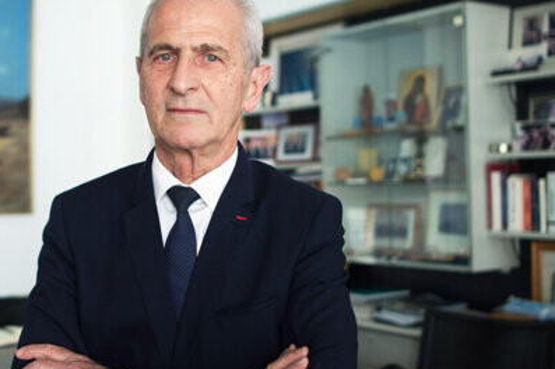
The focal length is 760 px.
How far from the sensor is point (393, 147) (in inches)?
168

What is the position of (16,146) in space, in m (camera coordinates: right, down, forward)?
(-1.97, -0.29, 5.66)

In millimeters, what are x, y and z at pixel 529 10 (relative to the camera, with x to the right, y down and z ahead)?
(1234, -854, 3891)

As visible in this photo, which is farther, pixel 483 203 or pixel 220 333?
pixel 483 203

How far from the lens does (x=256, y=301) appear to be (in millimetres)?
1292

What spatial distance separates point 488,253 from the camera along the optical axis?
3865 mm

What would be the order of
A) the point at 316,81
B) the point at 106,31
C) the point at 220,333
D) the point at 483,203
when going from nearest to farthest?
the point at 220,333 → the point at 483,203 → the point at 316,81 → the point at 106,31

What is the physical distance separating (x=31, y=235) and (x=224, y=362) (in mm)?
4825

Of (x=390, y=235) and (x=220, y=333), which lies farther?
(x=390, y=235)

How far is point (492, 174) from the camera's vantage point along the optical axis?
3832 mm

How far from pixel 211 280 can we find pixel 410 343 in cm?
272

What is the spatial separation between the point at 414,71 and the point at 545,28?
67cm

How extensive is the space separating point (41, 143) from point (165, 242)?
4.75 m

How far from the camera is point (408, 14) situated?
4.08 m

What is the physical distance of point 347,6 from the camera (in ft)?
14.4

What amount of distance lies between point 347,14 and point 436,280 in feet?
5.40

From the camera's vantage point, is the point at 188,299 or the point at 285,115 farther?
the point at 285,115

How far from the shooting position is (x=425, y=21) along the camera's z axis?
4060 mm

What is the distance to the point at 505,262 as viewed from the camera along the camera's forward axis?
3.94 m

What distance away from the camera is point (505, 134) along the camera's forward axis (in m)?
3.92

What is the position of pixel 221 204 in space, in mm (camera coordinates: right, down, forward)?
(-100, 36, 1353)

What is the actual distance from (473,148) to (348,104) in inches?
35.8

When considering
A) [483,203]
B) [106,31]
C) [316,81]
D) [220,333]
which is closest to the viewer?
[220,333]
